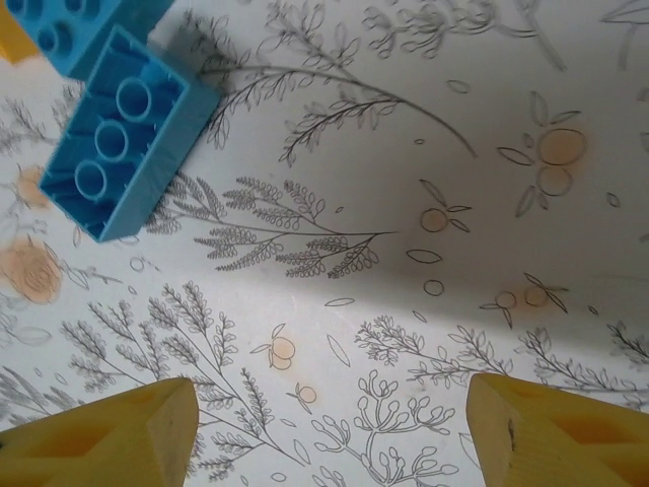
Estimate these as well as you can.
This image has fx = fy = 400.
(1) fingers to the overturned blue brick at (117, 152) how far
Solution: 10.6 cm
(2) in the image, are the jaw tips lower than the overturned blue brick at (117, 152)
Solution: yes
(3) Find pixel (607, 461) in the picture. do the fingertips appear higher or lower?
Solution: higher
